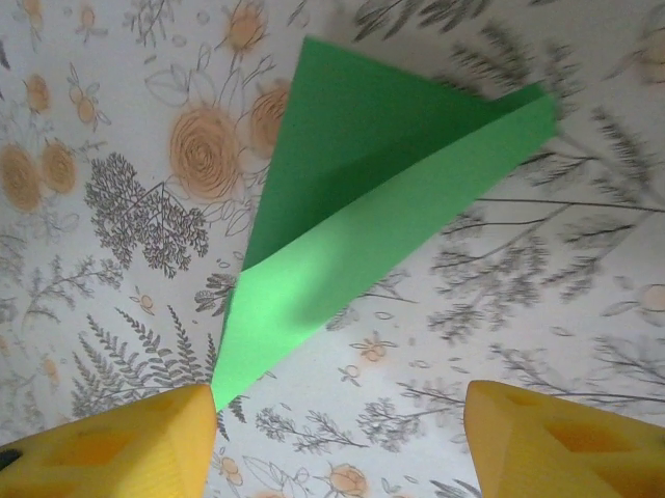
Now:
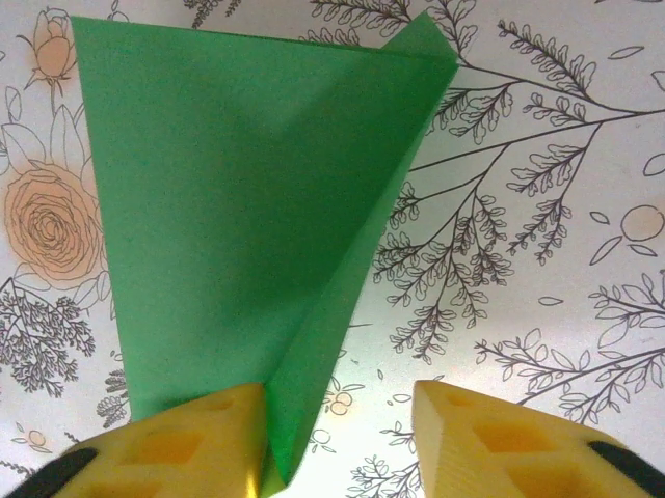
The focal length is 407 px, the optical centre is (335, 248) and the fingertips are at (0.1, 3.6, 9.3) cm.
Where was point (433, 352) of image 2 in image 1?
[457, 339]
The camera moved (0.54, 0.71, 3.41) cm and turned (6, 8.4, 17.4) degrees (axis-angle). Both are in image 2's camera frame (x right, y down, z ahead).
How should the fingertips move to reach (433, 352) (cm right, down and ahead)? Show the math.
Match in image 1: (457, 339)
Lens distortion: small
With the camera's turn undone = (457, 339) rotated by (-6, -8.4, -17.4) degrees = (425, 348)
Shift in x = 425 - 433 = -8 px, too small to triangulate
Depth: about 11.6 cm
Right of the camera = (x - centre x) * depth / focal length = (433 - 335) * 11.6 / 407 = 2.8 cm
Down from the camera = (y - centre y) * depth / focal length = (352 - 248) * 11.6 / 407 = 3.0 cm
Offset = (right, down, depth) - fingertips = (2.8, 3.0, 11.6) - (0.1, 3.6, 9.3) = (2.7, -0.6, 2.3) cm
Would closing now pinch that exact spot? no
